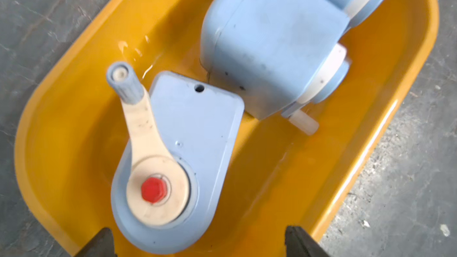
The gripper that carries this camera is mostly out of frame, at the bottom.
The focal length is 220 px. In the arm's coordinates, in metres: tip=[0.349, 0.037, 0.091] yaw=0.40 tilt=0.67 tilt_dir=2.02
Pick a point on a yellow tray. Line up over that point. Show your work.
Yellow tray: pixel (292, 175)
Spot straight below the gripper: (197, 235)
Error right in the image ≈ 0.065 m
Error up in the image ≈ 0.025 m
Image right, in the arm's axes = (cos(yaw), sin(yaw)) = (cos(0.40), sin(0.40)) = (0.921, 0.389)
Image up, in the arm's axes = (-sin(yaw), cos(yaw)) = (-0.389, 0.921)
Move = error right × image right + error up × image up = 0.065 × (0.921, 0.389) + 0.025 × (-0.389, 0.921) = (0.050, 0.048) m
New position = tip + move = (0.349, 0.037) + (0.050, 0.048) = (0.399, 0.085) m
Length of the move = √(0.050² + 0.048²) = 0.069 m
Lined up before moving (within 0.02 m)? 0.069 ≥ 0.02, so no
